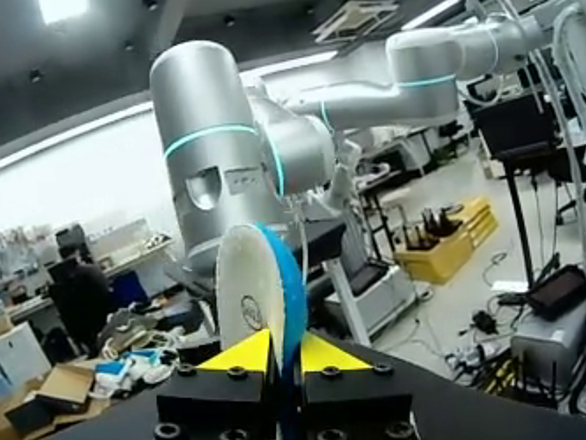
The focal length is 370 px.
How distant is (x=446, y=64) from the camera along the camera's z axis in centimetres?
59.0

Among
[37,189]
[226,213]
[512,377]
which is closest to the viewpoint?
[226,213]

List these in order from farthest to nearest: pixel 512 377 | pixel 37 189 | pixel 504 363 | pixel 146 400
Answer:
pixel 37 189 → pixel 504 363 → pixel 512 377 → pixel 146 400

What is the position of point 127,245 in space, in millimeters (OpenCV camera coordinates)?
(-2127, 349, 4465)

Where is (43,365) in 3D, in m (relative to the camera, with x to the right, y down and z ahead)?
(-2.617, 1.584, 3.069)

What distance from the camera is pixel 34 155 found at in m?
3.99

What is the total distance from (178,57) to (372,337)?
6.244 feet

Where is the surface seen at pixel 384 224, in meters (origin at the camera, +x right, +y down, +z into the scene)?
(0.663, 0.035, 2.646)

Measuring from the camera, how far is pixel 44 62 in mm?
3355

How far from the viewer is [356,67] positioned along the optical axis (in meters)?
5.95

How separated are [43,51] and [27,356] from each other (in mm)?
3314

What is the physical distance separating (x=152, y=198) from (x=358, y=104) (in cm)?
443.5

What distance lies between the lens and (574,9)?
0.53m

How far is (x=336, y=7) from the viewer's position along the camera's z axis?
4786 mm

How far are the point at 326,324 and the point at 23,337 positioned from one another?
3.19 metres

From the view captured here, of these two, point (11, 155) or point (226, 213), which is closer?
point (226, 213)

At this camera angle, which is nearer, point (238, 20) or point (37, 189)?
point (37, 189)

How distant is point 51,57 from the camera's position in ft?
11.00

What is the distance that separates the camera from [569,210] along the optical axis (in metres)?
2.29

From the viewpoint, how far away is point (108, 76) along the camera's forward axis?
407.4 cm

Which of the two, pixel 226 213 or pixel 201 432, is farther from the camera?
pixel 226 213

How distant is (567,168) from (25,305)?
5547 mm

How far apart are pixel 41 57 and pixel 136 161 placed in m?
1.89
